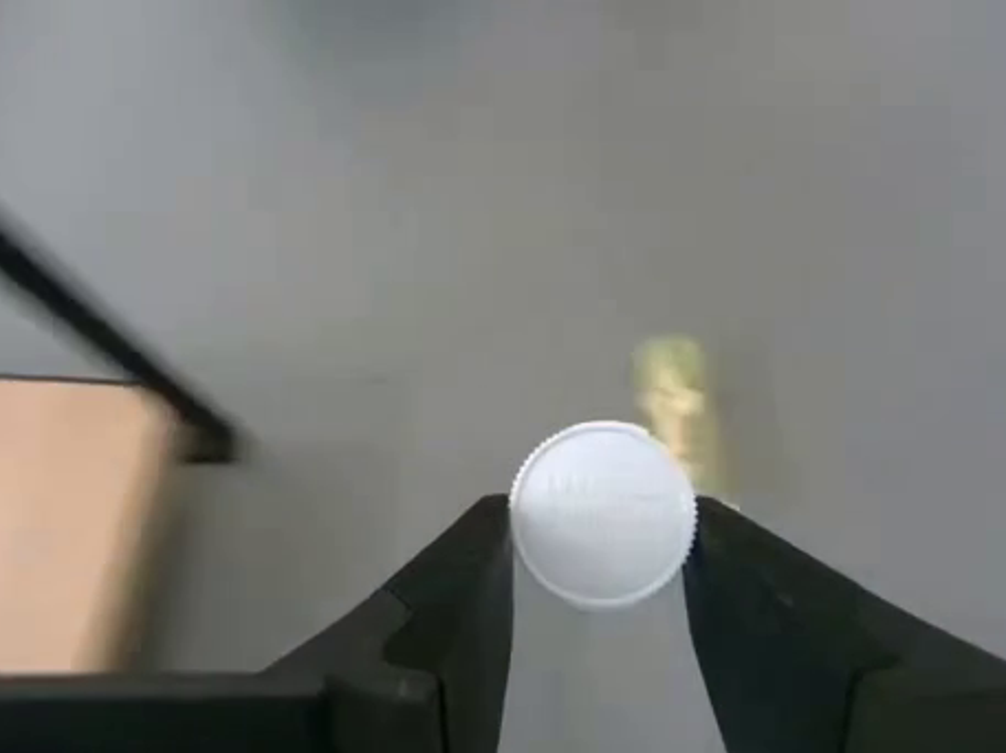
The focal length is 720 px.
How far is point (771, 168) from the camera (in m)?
0.274
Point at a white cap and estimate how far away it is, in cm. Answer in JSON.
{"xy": [604, 494], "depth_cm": 9.7}
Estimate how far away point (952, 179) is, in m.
0.269
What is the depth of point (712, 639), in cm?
9.1
